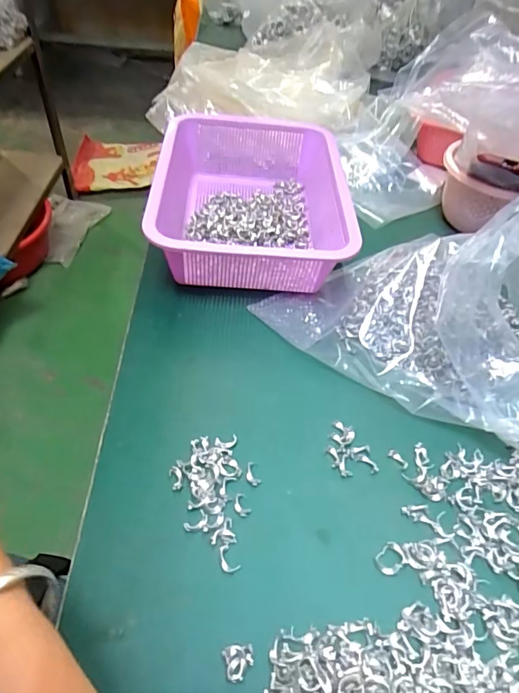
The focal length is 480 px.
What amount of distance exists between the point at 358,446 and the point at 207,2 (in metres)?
1.220

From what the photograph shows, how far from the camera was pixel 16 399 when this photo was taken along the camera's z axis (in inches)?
48.85

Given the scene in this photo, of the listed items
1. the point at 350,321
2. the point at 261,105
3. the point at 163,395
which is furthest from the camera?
the point at 261,105

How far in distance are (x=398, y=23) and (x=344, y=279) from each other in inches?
26.86

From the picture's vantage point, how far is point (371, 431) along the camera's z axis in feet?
1.406

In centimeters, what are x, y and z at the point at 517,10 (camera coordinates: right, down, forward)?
(39.6, -51.5, 73.8)

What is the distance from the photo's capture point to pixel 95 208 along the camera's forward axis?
1739mm

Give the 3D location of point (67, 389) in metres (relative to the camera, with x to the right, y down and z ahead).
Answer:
(-0.519, 0.116, 1.271)

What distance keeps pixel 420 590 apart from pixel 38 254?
1.530m

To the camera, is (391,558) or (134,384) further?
(134,384)

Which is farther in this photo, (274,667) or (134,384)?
(134,384)

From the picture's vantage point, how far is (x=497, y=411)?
1.357 feet

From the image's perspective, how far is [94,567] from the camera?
0.332m

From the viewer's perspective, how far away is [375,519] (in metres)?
0.378

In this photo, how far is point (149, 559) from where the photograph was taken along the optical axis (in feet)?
1.113

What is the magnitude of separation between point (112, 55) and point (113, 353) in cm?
190.9

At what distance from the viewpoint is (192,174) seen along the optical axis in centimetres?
65.8

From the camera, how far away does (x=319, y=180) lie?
0.643 m

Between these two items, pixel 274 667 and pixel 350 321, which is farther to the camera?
pixel 350 321

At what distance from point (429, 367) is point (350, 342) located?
8.0 centimetres

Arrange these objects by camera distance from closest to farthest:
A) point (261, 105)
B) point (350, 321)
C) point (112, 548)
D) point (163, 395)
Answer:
point (112, 548)
point (163, 395)
point (350, 321)
point (261, 105)

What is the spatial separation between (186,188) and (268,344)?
290 mm

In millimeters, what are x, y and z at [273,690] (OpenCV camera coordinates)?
(9, 209, 294)
